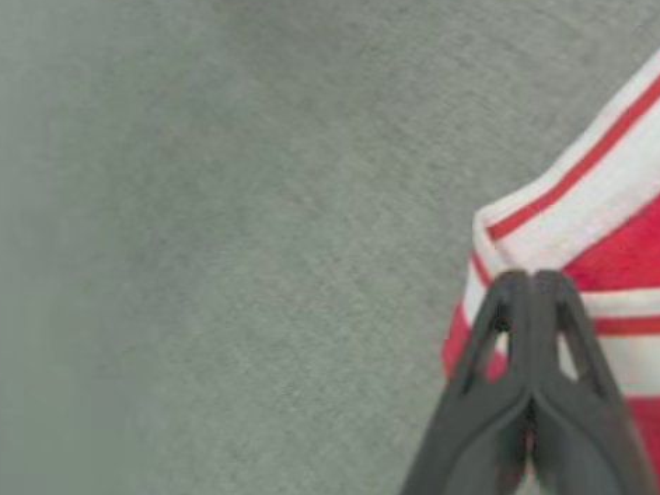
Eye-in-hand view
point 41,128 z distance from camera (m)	0.288
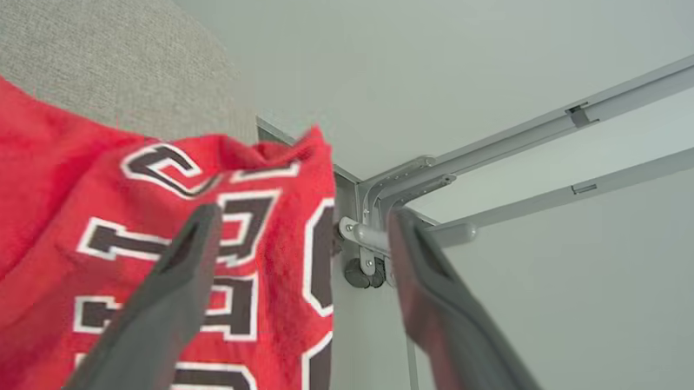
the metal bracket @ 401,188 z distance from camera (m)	0.844
